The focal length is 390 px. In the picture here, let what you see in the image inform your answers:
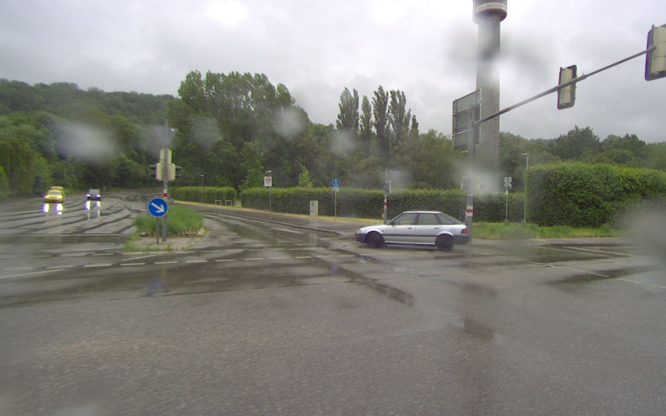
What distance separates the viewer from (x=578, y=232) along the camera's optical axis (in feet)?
62.6

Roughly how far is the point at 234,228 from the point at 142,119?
4345mm

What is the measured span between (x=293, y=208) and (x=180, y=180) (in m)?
28.2

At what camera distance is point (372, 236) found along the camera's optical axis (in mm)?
14115

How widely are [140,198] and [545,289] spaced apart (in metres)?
23.4

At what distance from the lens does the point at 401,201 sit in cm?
3353

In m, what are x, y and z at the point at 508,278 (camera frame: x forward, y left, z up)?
(7.67, -3.55, -1.38)

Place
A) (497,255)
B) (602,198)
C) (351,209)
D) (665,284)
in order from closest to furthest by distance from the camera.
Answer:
(665,284) < (497,255) < (602,198) < (351,209)

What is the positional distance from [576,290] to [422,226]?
16.0 m

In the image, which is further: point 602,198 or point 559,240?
point 602,198

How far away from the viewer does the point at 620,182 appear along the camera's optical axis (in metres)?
23.2

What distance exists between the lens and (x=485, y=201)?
3267 cm

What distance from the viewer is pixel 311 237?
3464cm

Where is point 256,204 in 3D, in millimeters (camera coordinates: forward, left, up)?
(49391, 9570, 404)

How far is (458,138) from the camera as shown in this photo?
18.6 metres

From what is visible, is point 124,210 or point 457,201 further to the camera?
point 457,201

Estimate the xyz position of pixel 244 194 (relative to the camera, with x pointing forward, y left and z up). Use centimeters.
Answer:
(5268, 1184, 179)

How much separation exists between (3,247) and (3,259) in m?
2.38

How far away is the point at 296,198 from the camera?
133 feet

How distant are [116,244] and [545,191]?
23.7 metres

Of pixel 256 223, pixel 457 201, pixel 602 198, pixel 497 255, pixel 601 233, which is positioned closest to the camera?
pixel 497 255

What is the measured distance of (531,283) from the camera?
24.0ft

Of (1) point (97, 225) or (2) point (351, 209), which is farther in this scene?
(2) point (351, 209)
